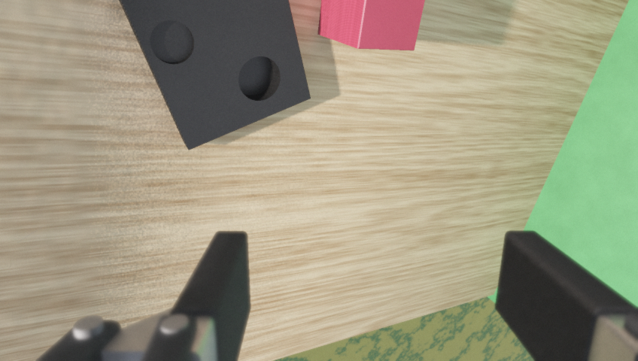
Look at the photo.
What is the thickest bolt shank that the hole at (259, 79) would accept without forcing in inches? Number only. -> 1.3
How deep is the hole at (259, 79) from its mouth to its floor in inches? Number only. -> 0.6
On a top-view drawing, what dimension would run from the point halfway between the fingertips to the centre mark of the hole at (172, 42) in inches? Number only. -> 1.1
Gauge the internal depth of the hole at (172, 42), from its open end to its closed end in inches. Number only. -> 0.2
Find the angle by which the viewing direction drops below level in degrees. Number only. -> 49
